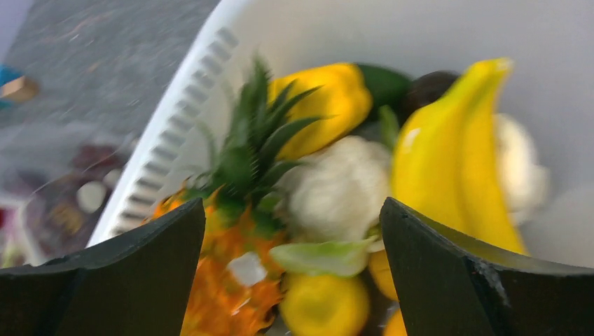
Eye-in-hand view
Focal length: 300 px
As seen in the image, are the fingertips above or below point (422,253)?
above
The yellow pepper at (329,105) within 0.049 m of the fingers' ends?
no
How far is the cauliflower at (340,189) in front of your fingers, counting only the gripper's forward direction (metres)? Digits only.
0.031
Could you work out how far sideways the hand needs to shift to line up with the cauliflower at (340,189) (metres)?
right by 0.030
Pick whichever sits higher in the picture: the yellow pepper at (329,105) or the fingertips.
the yellow pepper at (329,105)
